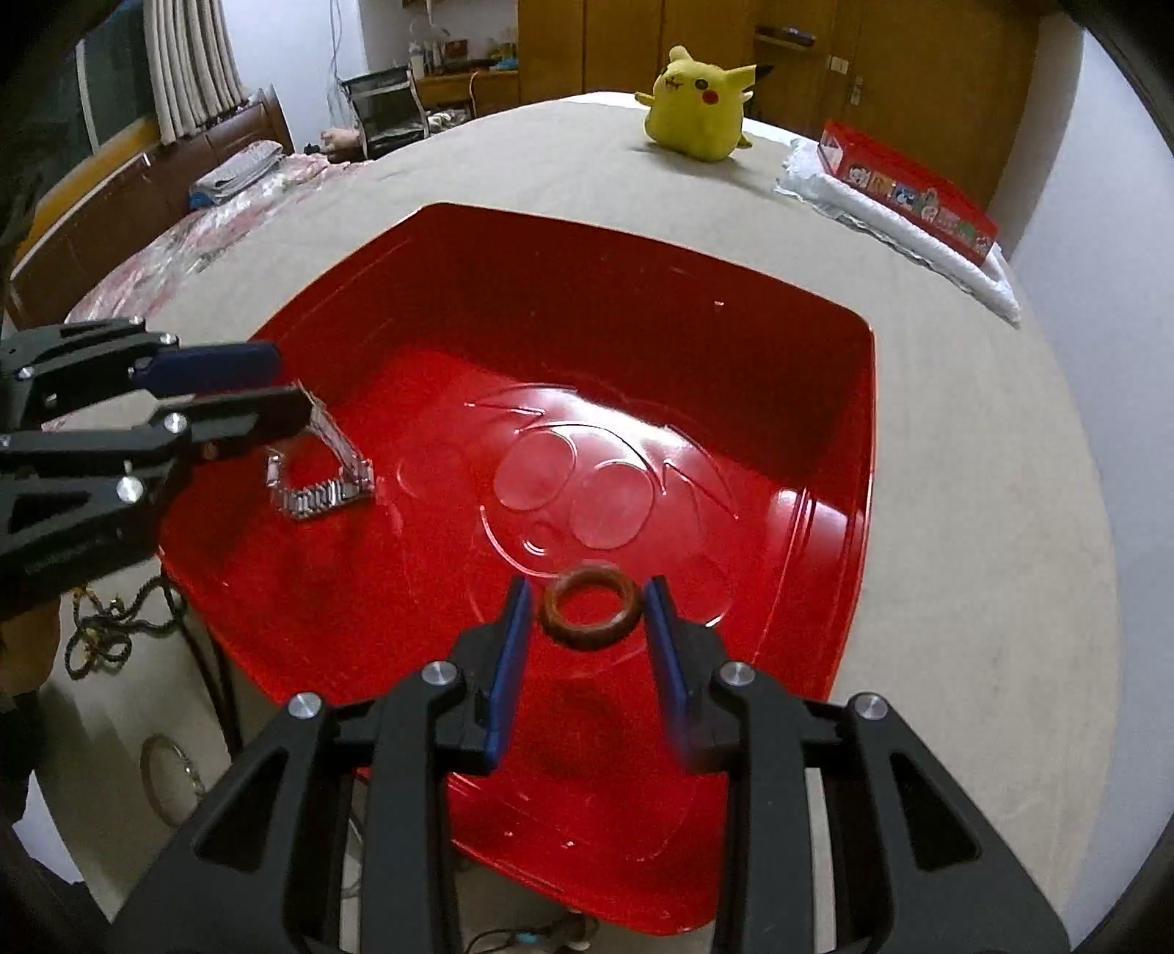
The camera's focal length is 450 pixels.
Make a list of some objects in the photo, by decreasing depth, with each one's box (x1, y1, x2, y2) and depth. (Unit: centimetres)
1. white folded towel: [776, 139, 1020, 327], 40.0 cm
2. red plastic tray: [163, 205, 874, 934], 22.2 cm

